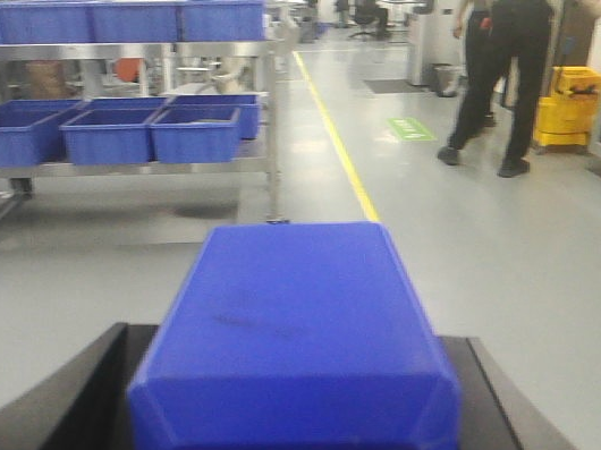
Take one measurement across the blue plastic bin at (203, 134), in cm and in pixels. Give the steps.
True span: about 34.7 cm
Endpoints: (153, 134), (239, 134)
Apparent span = 239 - 153 = 86 px
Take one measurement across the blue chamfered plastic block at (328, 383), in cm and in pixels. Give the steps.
True span: about 4.4 cm
Endpoints: (130, 383), (457, 383)
Apparent span = 457 - 130 = 327 px
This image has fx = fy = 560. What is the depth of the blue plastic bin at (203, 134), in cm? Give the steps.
Distance = focal length * true span / apparent span = 560 * 34.7 / 86 = 226.0 cm
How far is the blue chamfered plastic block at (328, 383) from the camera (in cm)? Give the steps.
Distance = focal length * true span / apparent span = 560 * 4.4 / 327 = 7.5 cm
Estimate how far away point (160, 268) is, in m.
2.272
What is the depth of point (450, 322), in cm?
187.9
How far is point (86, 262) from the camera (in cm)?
232.9
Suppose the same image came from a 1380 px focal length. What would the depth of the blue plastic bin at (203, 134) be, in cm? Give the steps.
Distance = focal length * true span / apparent span = 1380 * 34.7 / 86 = 556.8 cm
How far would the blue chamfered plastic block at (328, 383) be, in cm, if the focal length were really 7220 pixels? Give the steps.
Distance = focal length * true span / apparent span = 7220 * 4.4 / 327 = 97.1 cm
